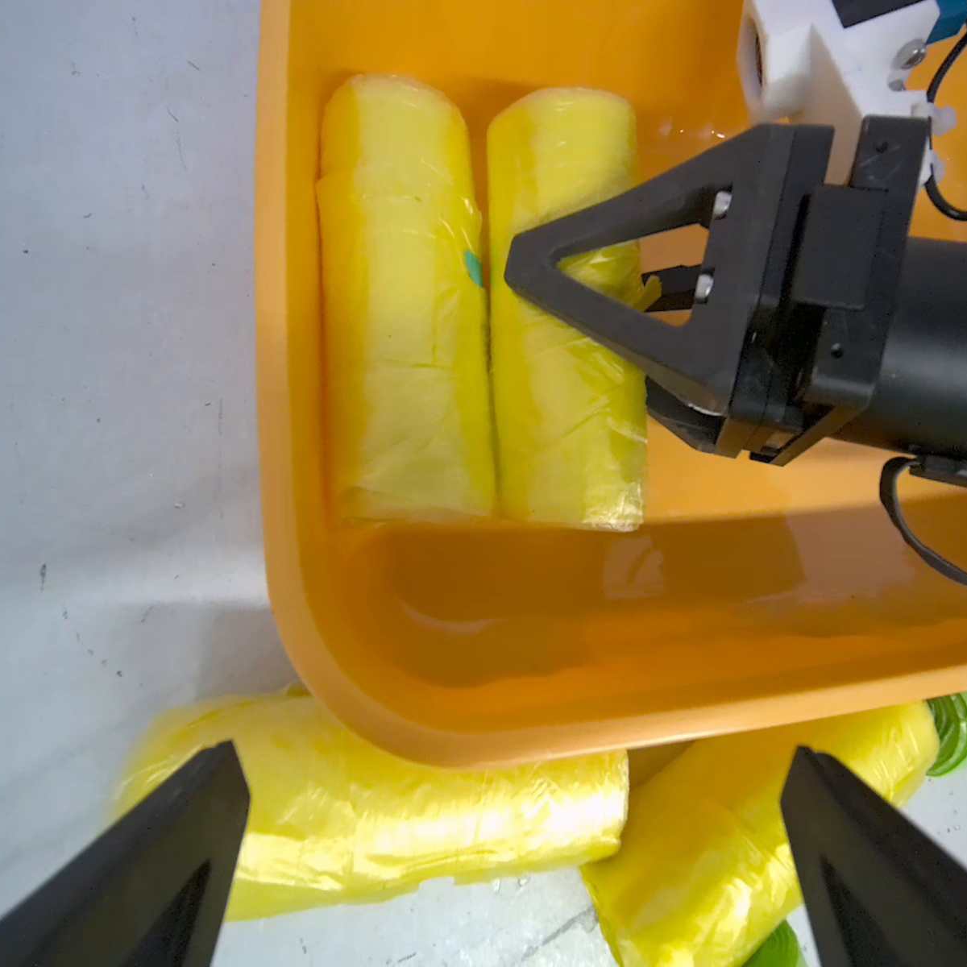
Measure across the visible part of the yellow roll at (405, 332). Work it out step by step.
Actual span ≈ 13.2 cm
Edge pixels: (393, 77), (414, 519)
Span in pixels = √((414 − 393)² + (519 − 77)²) = 442 px
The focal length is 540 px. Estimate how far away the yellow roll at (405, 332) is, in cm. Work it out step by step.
Distance from the camera = focal length × actual span / span in pixels = 540 × 13.2 / 442 = 16.1 cm
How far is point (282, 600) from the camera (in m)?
0.126
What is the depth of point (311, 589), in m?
0.131
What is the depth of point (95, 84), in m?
0.205
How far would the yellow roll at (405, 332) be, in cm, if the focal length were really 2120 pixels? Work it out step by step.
Distance from the camera = focal length × actual span / span in pixels = 2120 × 13.2 / 442 = 63.3 cm
